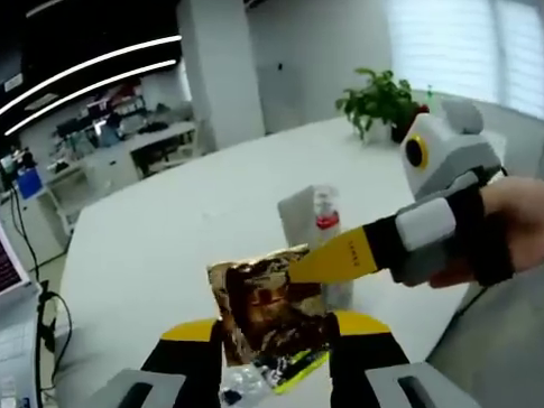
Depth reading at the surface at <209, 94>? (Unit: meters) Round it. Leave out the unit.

2.6

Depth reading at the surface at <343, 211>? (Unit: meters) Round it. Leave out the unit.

0.6

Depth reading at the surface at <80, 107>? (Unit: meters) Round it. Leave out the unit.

3.6

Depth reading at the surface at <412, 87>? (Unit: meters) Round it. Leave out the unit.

1.9

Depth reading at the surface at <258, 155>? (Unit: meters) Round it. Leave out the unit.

1.1

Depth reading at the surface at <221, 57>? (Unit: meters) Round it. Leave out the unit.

2.5

